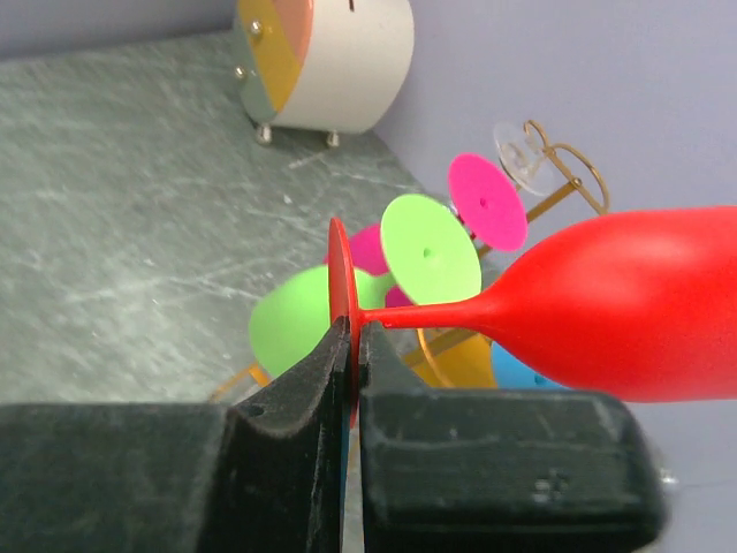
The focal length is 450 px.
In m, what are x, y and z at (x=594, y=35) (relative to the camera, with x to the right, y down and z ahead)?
(0.283, -0.309, 0.582)

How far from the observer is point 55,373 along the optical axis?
42.7cm

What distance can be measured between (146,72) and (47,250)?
1.065 feet

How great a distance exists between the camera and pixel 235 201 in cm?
62.5

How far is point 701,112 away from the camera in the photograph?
0.55m

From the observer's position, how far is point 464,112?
0.74 meters

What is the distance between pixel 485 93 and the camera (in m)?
0.70

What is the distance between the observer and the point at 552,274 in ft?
0.54

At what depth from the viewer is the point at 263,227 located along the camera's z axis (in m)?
0.63

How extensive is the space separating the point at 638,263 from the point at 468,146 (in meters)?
0.65

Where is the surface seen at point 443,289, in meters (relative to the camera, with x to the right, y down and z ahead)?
(0.037, 0.009, 0.249)

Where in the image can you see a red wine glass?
(622,305)

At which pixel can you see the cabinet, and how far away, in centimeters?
[340, 58], 57.3 centimeters

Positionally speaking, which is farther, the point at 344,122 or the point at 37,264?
the point at 344,122

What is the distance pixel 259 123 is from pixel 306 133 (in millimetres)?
114

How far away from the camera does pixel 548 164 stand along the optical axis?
39.6 centimetres

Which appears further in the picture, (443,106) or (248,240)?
(443,106)

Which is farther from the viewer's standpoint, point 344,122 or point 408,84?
point 408,84

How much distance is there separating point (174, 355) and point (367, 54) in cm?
44.2
